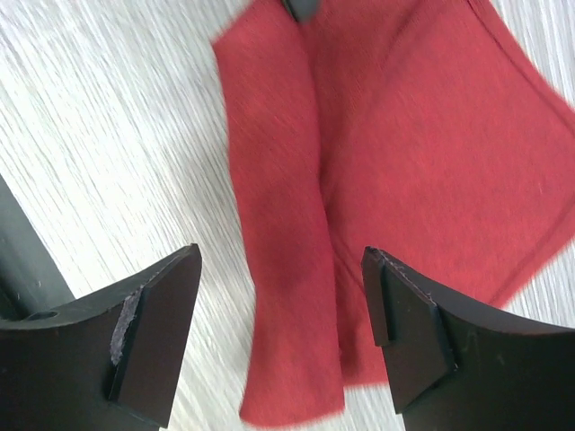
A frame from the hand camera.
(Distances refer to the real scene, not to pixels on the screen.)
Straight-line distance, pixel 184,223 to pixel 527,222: 22.6 cm.
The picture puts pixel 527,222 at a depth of 23.8 cm.
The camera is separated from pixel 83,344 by 6.6 cm.
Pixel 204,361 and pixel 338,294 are 9.6 cm apart.
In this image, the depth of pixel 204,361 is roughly 22.5 cm.
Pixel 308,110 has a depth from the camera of 18.0 cm.
